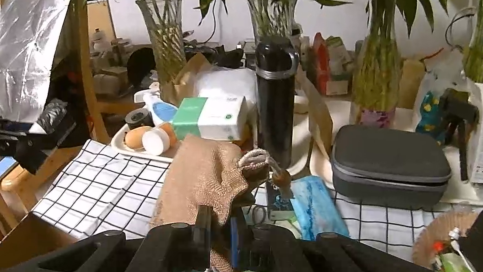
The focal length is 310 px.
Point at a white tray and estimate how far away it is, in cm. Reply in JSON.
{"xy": [458, 193], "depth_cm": 44.3}
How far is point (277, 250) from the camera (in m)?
0.079
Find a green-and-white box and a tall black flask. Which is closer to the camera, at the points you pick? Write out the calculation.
Green-and-white box: at (211, 118), depth ≈ 58.2 cm
Tall black flask: at (277, 57), depth ≈ 44.5 cm
Depths: 44.5 < 58.2
Closer to the camera: tall black flask
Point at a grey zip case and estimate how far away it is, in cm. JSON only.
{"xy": [390, 168], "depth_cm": 42.4}
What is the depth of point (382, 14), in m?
0.497
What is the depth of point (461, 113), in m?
0.430
